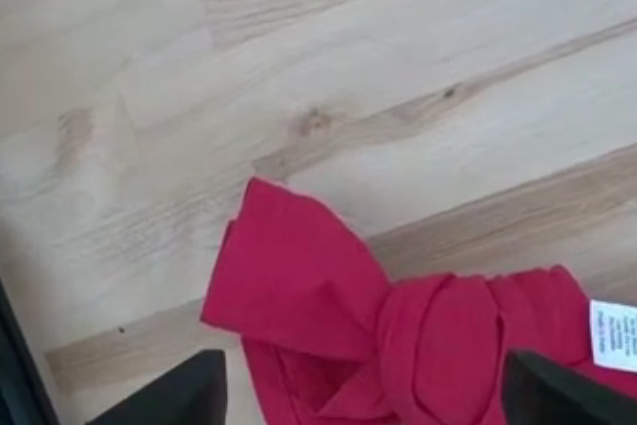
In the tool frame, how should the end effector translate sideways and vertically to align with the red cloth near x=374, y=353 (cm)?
Right 1.2 centimeters and down 5.0 centimeters.
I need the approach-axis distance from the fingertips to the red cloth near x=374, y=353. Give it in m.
0.108 meters.
